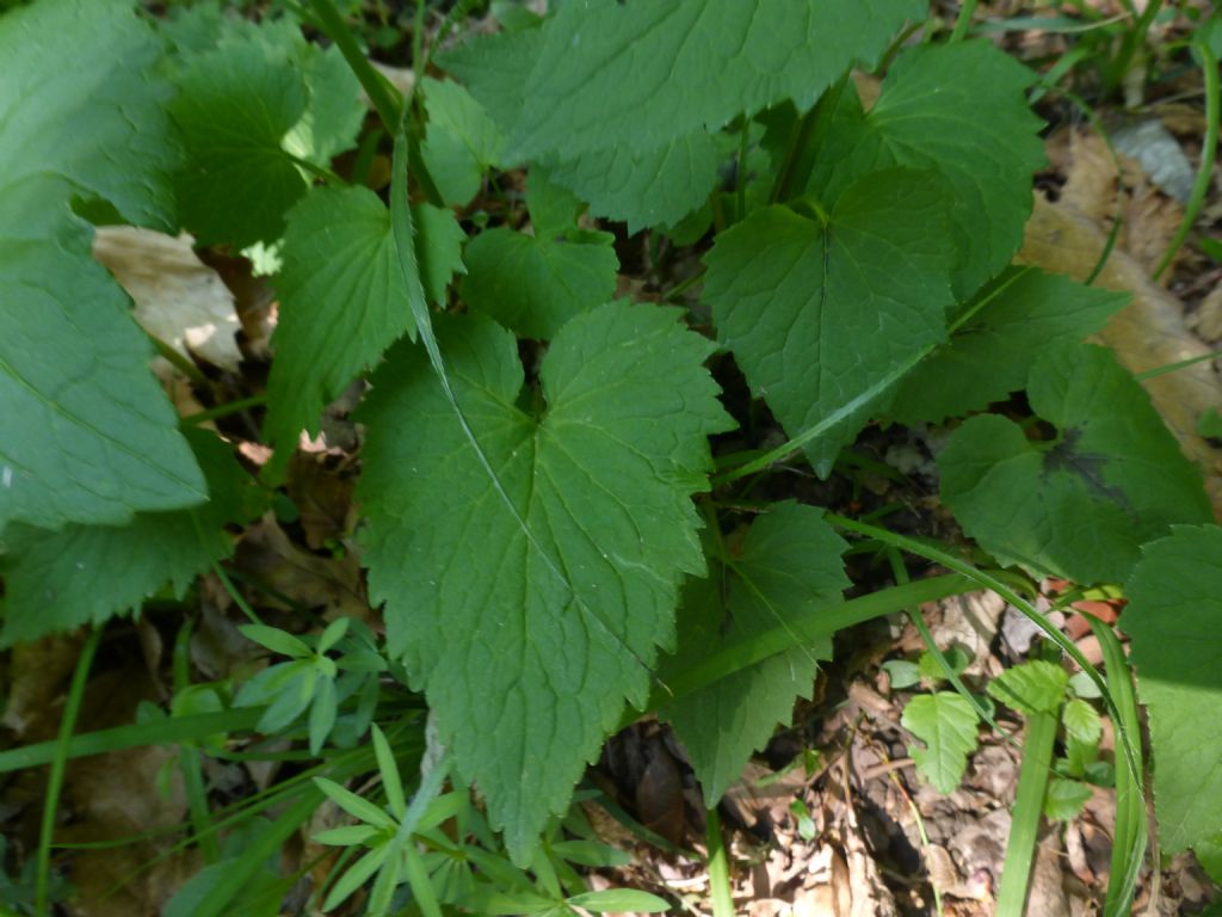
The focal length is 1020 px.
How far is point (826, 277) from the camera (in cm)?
20.2
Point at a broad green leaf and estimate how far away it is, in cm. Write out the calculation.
Position in the image: (535, 537)
Endpoints: (510, 850), (578, 317)
Span in the image = sqrt((578 - 510)^2 + (850 - 317)^2) = 537 px
Actual span ≈ 10.0 cm
Distance = focal length * actual span / span in the image = 1020 * 10.0 / 537 = 19.0 cm
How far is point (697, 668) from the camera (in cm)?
19.8
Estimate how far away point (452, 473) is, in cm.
19.4
